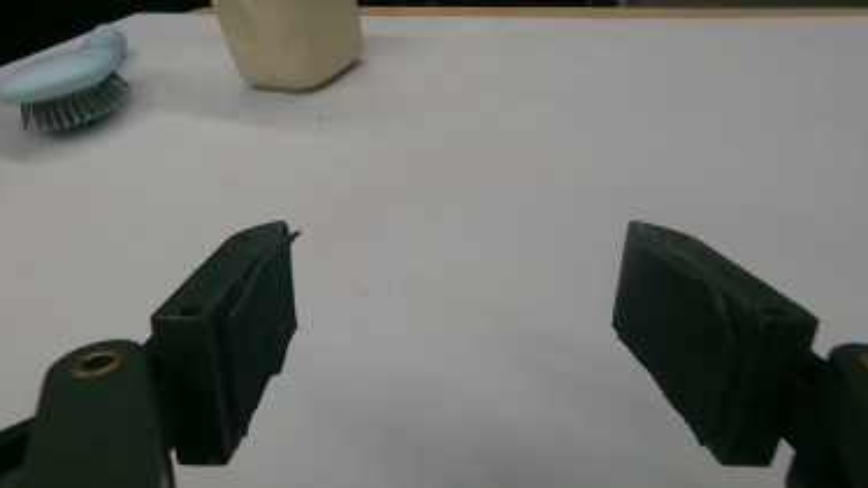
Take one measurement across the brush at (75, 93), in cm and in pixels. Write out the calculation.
Actual size ≈ 5.5 cm
Edge pixels: (55, 55), (91, 122)
Size in pixels = sqrt((91 - 55)^2 + (122 - 55)^2) = 76 px
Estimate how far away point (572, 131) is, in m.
0.270
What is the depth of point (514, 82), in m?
0.327
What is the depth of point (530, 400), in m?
0.151
